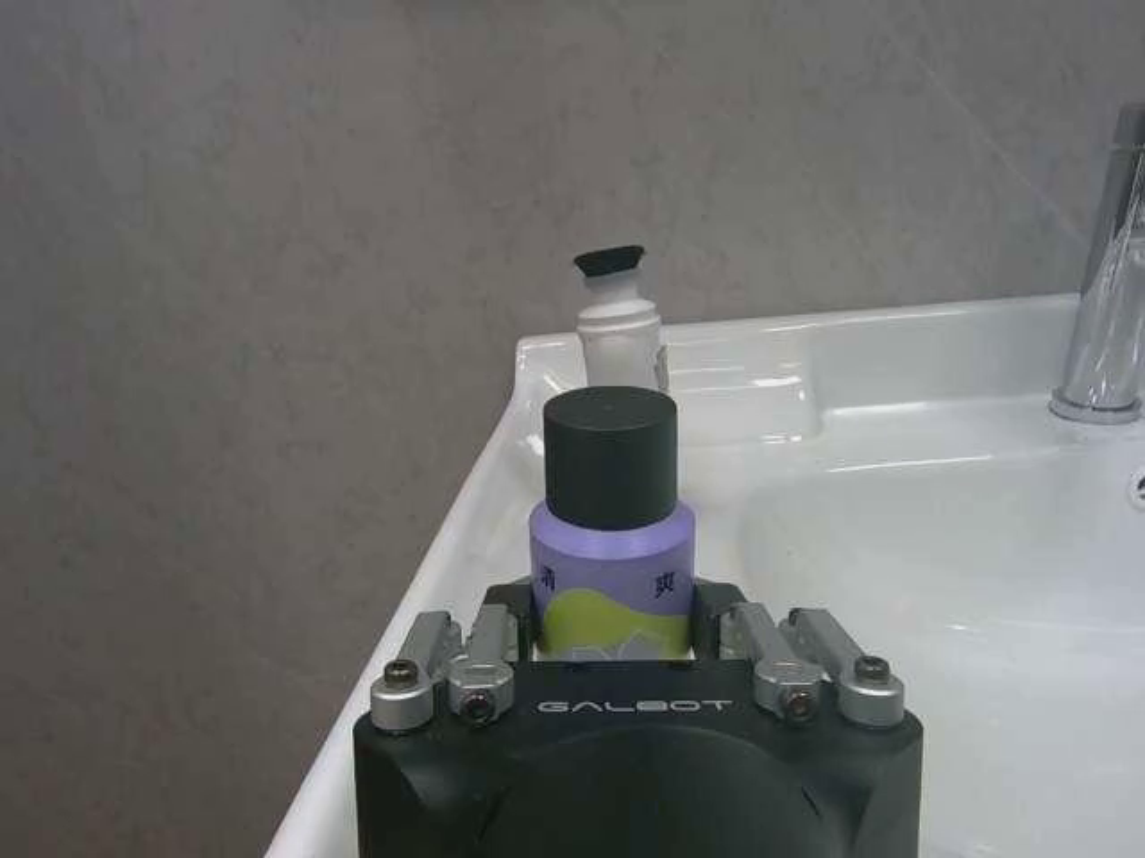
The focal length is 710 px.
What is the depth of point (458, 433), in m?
0.572
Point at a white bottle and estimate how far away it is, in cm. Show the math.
Position in the image: (618, 326)
Edges: (578, 329), (657, 316)
Size in pixels = √((657 − 578)² + (329 − 316)²) = 80 px
Real size ≈ 3.7 cm
Depth = focal length × real size ÷ size in pixels = 710 × 3.7 ÷ 80 = 32.8 cm
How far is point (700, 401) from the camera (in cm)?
48.6
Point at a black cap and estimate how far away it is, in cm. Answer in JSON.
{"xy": [610, 437], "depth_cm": 17.0}
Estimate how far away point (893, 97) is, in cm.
46.4
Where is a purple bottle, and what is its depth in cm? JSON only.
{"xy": [610, 528], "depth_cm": 17.6}
